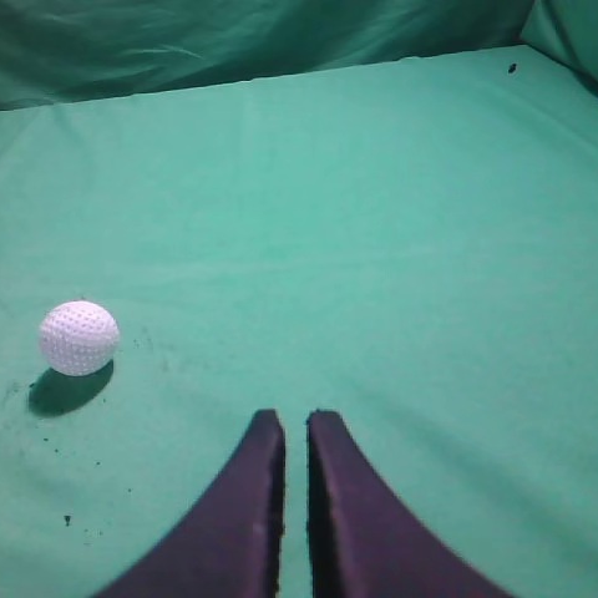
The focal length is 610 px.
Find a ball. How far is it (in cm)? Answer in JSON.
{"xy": [81, 335], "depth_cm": 29.3}
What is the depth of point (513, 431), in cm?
25.1
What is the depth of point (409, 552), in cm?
7.1
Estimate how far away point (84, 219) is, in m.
0.439
